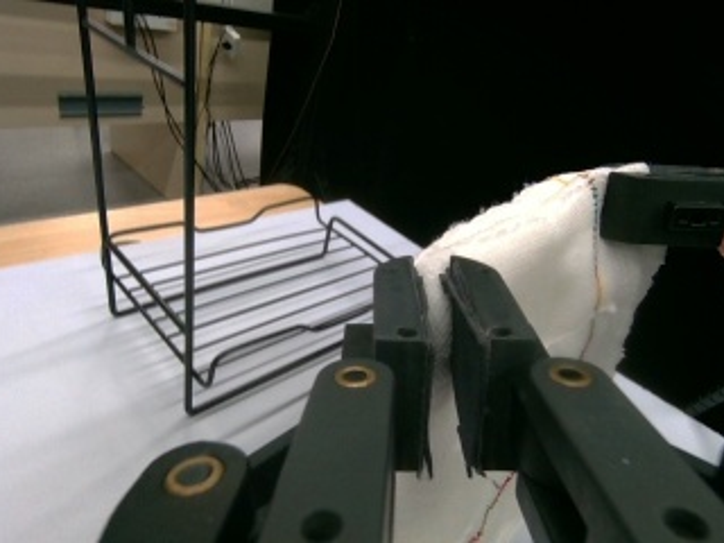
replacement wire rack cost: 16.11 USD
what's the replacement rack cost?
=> The replacement wire rack costs 16.11 USD.
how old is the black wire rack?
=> Can't tell the rack's age from the photo.
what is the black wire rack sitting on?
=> The rack is on a white surface on top of the table.
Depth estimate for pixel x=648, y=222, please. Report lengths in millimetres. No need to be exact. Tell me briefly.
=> Its depth is about 162 mm.
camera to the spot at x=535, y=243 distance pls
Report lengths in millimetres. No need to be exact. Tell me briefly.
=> It's roughly 137 mm from the lens.
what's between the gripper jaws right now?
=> a white cloth
